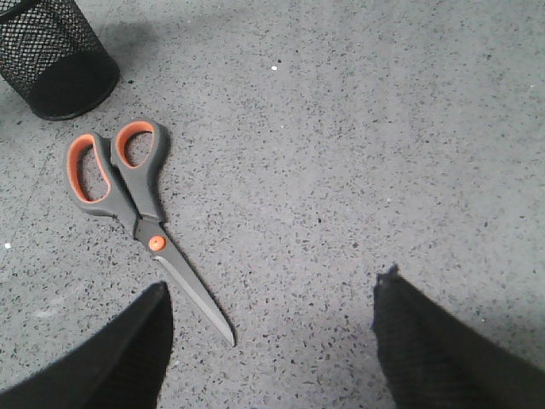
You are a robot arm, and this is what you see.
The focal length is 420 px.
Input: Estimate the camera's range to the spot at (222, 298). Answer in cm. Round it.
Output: 25
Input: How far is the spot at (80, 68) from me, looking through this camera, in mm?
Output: 341
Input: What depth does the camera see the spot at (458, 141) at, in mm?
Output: 275
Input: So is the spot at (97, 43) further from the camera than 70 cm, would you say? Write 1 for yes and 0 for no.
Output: 0
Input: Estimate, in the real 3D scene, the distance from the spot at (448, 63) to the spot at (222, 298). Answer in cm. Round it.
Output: 23
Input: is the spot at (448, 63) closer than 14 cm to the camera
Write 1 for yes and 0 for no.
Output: 0
